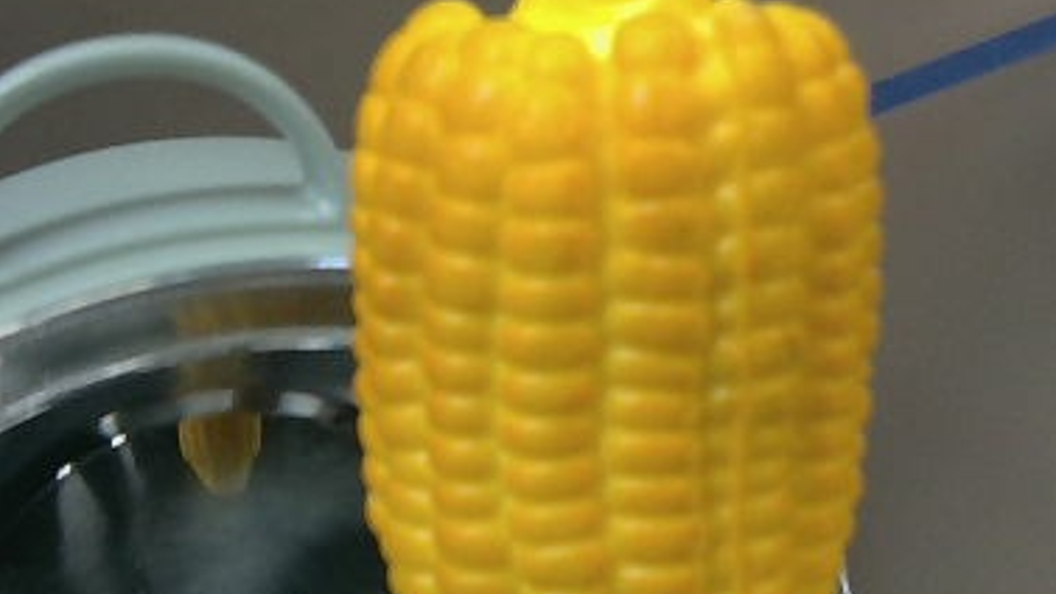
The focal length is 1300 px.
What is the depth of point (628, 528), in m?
0.111
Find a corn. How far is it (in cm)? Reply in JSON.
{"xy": [617, 200], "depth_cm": 10.3}
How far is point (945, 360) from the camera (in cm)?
42.6
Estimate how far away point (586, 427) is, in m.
0.109
